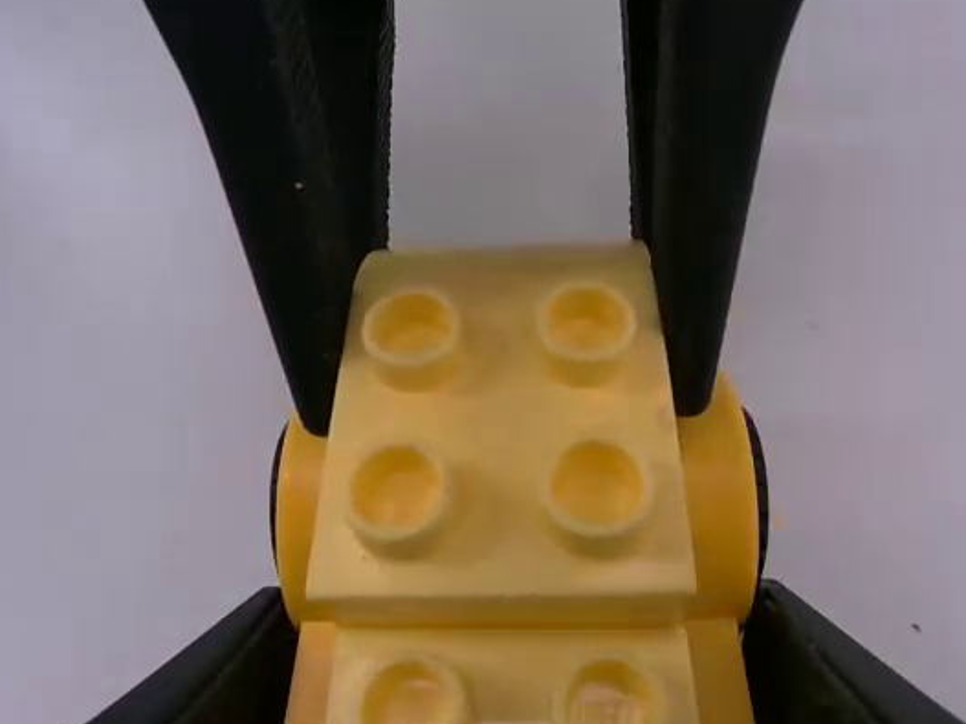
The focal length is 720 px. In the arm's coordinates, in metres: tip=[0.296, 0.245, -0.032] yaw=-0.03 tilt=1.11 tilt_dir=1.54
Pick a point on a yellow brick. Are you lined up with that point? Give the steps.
Yellow brick: at (506, 536)
Spot straight below the gripper: (518, 625)
Gap right in the image ≈ -0.001 m
Gap up in the image ≈ -0.005 m (measured in the arm's xy plane; from this camera angle, the point appears above the landing spot)
Image right, in the arm's axes = (cos(yaw), sin(yaw)) = (cos(-0.03), sin(-0.03)) = (1.000, -0.030)
Image up, in the arm's axes = (-sin(yaw), cos(yaw)) = (0.030, 1.000)
Move = gap right · image right + gap up · image up = -0.001 · (1.000, -0.030) + (-0.005) · (0.030, 1.000) = (-0.001, -0.005) m
Target = tip + move = (0.296, 0.245) + (-0.001, -0.005) = (0.295, 0.240) m
Length of the move = √((-0.001)² + (-0.005)²) = 0.005 m
Lined up (within 0.02 m)? 0.005 < 0.02, so yes
